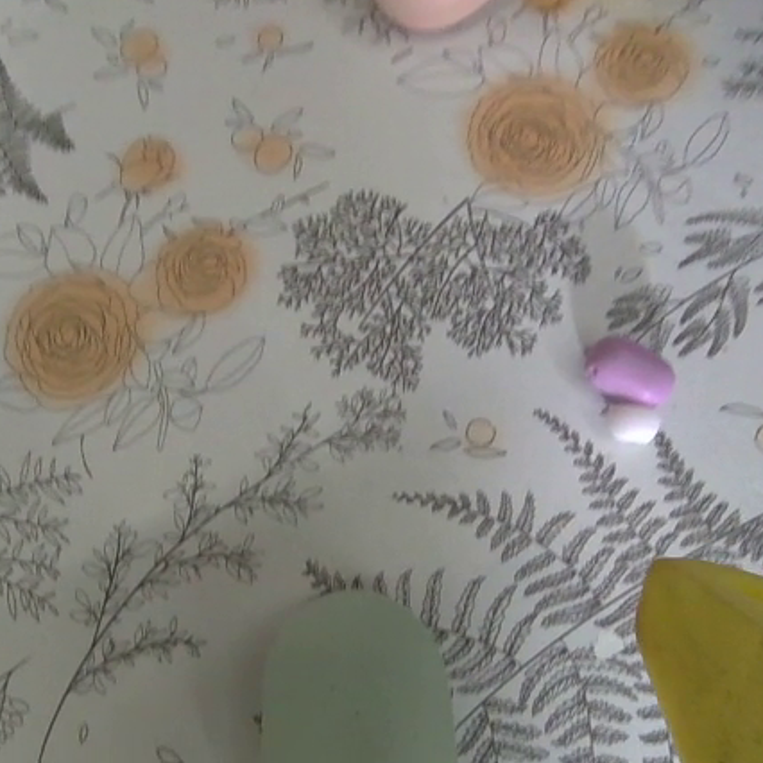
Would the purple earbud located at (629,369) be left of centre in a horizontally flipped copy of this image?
yes
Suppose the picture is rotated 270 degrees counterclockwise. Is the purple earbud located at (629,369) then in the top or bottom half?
bottom
